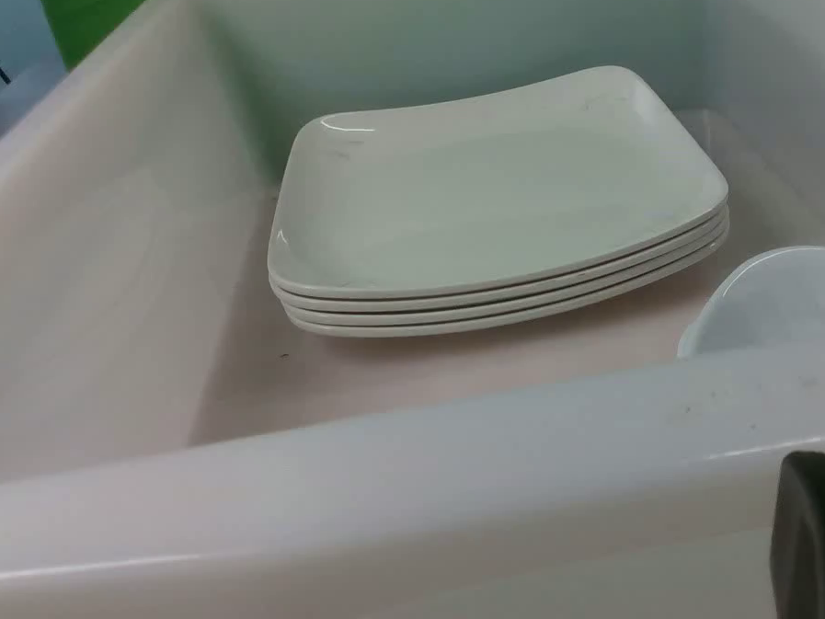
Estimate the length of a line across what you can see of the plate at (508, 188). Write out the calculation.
Physical size ≈ 23.2 cm
Opposite edges: (273, 226), (701, 149)
Size in pixels = √((701 - 273)² + (226 - 149)²) = 435 px
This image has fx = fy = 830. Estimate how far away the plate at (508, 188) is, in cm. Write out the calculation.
Distance from the camera = focal length · physical size / size in pixels = 830 · 23.2 / 435 = 44.3 cm
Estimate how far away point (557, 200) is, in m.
0.464
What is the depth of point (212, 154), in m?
0.487
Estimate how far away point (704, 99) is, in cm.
60.3
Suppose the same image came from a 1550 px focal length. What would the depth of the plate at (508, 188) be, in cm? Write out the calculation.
Distance from the camera = focal length · physical size / size in pixels = 1550 · 23.2 / 435 = 82.7 cm
